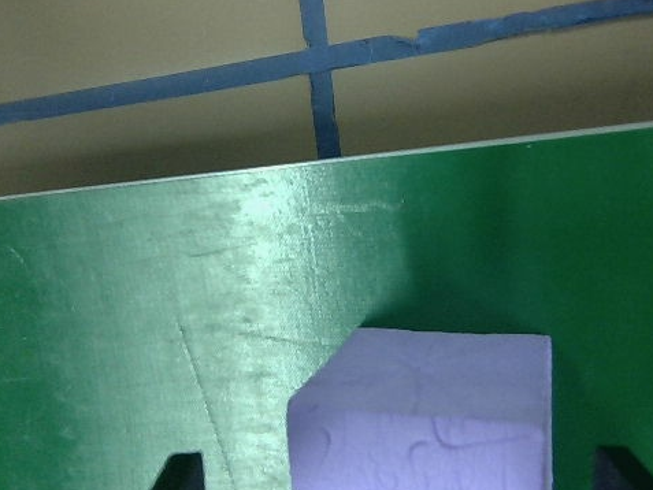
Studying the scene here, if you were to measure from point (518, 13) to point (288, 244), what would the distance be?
0.122 metres

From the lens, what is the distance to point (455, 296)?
186mm

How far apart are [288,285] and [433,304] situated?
46 millimetres

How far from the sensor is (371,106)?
0.253 meters

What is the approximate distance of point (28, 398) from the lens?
241 millimetres

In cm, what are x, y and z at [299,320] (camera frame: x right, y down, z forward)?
(-0.9, 2.4, 20.3)

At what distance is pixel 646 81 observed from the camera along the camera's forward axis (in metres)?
0.221

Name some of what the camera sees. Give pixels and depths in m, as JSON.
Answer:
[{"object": "purple block", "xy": [426, 455], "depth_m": 0.135}]

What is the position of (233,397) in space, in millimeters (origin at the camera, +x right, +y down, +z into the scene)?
(-31, 51, 214)

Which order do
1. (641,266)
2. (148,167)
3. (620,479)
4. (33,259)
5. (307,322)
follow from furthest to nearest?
(148,167), (33,259), (307,322), (641,266), (620,479)

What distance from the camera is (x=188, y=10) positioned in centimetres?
26.9

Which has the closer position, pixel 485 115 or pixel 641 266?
pixel 641 266

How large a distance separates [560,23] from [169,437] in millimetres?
203

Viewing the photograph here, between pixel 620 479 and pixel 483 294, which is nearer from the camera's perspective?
pixel 620 479

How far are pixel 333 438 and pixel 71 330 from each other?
0.422 feet

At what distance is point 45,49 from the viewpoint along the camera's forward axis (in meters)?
0.294

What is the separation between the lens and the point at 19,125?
0.307 metres

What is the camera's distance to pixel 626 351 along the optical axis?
174 millimetres
